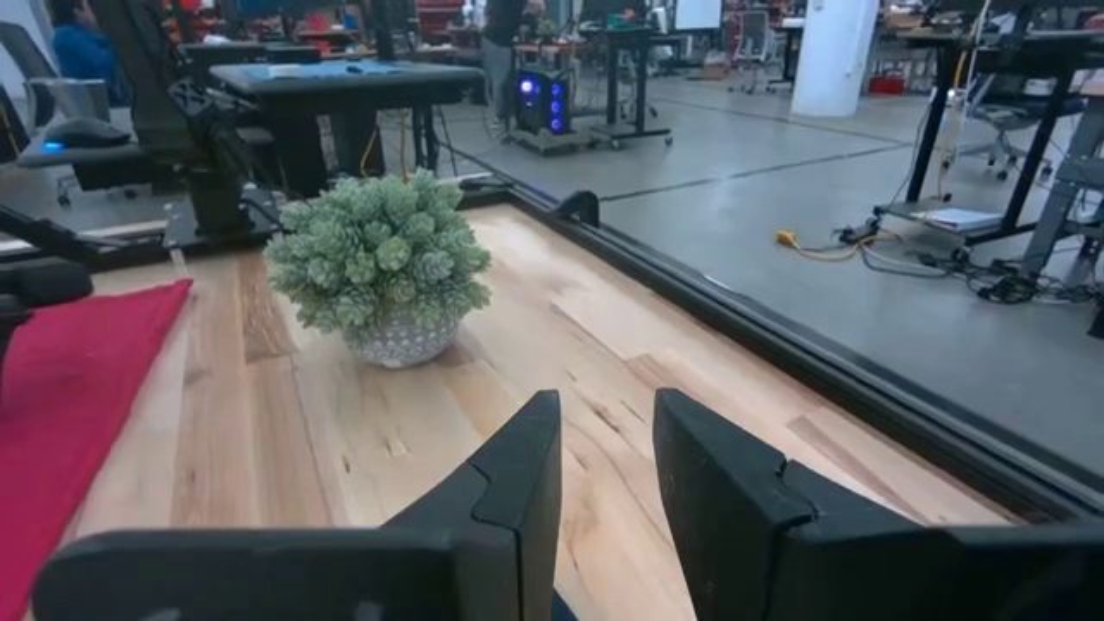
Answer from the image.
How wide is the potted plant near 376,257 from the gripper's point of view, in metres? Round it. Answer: 0.13m
